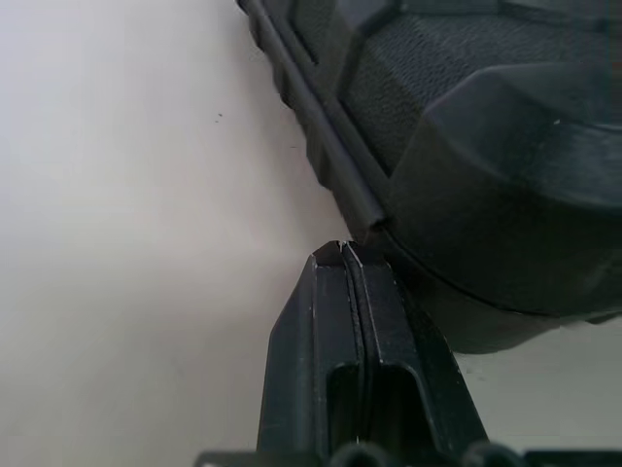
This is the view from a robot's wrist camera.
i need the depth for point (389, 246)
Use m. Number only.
0.080
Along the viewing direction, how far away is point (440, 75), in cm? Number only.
6.9
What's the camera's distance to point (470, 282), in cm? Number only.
7.1
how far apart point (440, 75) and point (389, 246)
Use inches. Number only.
1.3
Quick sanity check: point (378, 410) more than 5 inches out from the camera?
No.
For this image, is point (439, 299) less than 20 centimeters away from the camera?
Yes.
